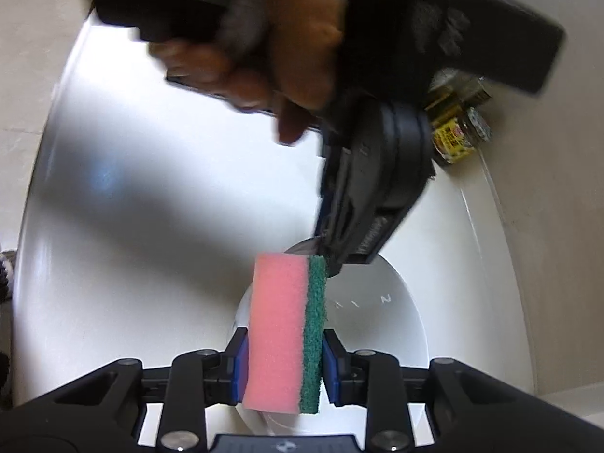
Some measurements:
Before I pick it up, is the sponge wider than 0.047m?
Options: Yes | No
No

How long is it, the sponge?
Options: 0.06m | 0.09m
0.06m

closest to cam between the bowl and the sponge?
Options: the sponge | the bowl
the sponge

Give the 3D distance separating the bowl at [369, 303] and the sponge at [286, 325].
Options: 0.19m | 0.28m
0.19m

